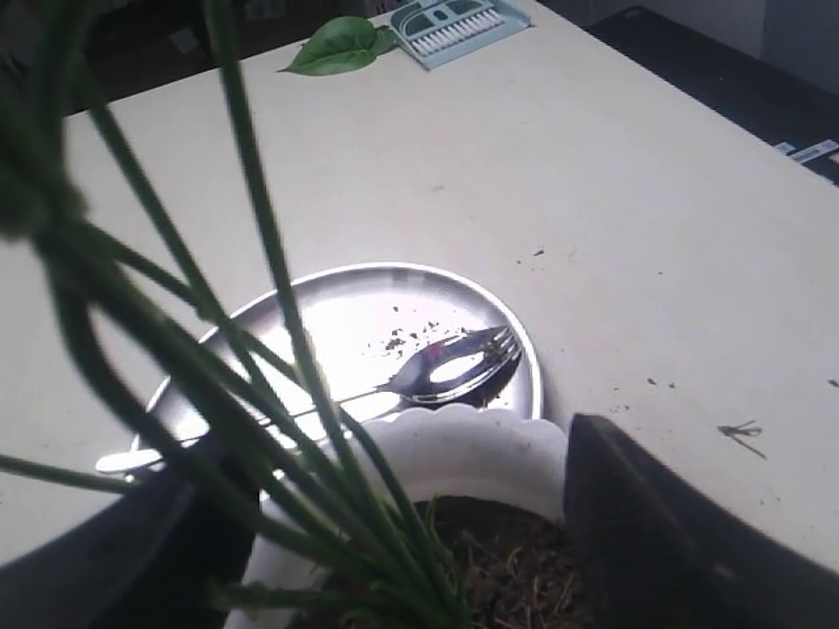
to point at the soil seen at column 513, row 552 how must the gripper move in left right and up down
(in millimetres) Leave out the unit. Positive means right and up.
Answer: 29, -69
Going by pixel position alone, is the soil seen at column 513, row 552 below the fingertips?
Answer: yes
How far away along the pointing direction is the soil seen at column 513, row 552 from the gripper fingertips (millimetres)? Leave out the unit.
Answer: 51
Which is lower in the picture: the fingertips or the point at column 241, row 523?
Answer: the point at column 241, row 523
